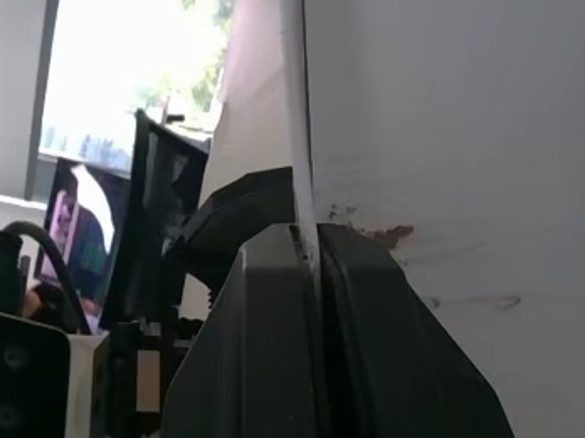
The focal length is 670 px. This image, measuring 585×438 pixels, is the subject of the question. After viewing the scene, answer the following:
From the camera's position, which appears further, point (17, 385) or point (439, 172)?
point (17, 385)

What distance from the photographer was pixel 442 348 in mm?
70

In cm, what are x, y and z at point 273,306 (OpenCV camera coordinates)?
(-0.2, 0.9, 7.2)

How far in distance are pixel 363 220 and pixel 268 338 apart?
0.05 meters

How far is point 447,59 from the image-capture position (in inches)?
4.96

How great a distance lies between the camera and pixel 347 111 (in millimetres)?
123

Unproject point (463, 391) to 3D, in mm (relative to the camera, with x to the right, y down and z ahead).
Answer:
(16, 17, 67)

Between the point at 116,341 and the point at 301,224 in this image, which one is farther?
the point at 116,341

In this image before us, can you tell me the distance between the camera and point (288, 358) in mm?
66

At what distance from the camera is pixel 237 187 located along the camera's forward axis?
22.5cm

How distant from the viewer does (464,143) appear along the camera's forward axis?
121 millimetres

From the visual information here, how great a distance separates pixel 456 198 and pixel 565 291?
0.077ft

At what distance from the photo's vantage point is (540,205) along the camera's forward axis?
0.387 ft

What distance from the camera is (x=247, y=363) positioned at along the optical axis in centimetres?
6.5

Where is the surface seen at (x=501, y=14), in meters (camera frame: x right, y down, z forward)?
(0.040, -0.039, 0.128)

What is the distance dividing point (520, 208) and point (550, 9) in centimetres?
4.1

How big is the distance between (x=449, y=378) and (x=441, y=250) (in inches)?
1.96

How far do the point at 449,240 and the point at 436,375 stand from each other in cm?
5.2

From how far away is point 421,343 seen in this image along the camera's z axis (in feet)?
0.23

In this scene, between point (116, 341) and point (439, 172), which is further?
point (116, 341)
